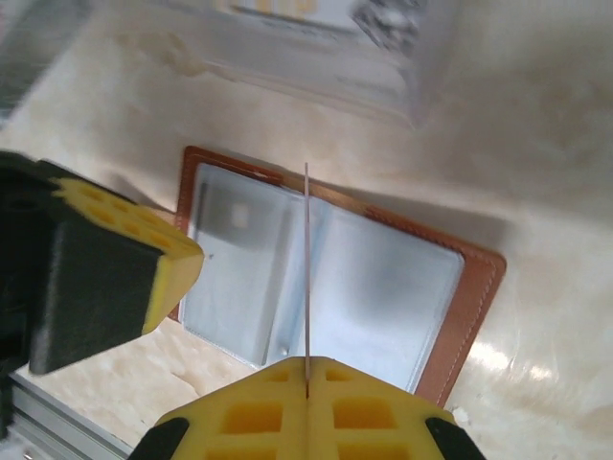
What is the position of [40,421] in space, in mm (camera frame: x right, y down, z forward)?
(-228, 160, 320)

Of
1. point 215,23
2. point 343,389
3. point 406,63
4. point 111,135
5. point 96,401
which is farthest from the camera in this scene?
point 96,401

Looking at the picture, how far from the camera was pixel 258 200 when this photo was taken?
176 millimetres

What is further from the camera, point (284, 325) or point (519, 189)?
point (284, 325)

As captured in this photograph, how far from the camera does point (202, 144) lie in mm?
193

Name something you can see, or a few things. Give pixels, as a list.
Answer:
- clear plastic tray (326, 39)
- thin pale card (306, 259)

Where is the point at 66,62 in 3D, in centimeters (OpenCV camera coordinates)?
(-14.0, -10.0, 21.8)

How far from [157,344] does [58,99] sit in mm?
163

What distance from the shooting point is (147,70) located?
0.644 ft

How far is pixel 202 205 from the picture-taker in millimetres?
193

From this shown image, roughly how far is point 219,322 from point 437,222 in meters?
0.122

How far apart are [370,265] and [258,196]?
0.061 m

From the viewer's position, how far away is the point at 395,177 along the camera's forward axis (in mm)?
159

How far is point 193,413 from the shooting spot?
0.213 feet

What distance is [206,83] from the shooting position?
185mm

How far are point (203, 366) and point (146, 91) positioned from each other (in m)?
0.161

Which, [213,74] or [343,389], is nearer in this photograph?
[343,389]

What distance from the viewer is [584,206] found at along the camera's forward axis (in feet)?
0.442
